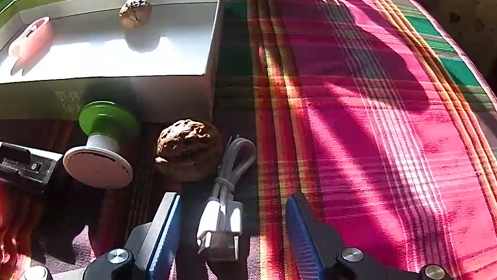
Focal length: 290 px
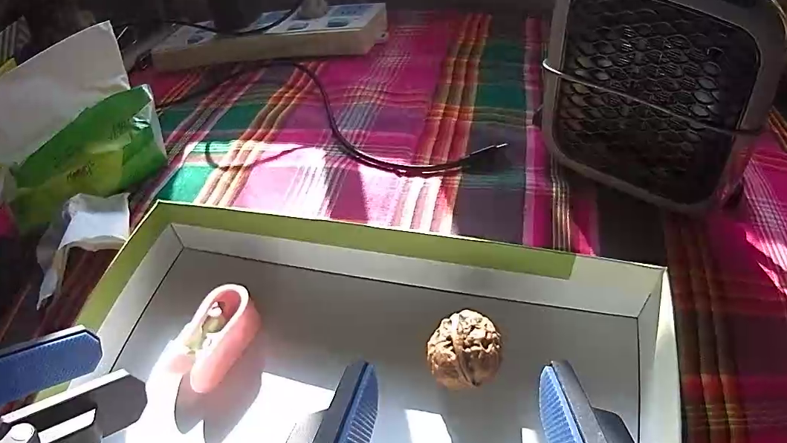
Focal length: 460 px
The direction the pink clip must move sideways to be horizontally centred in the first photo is right.
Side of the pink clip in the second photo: left.
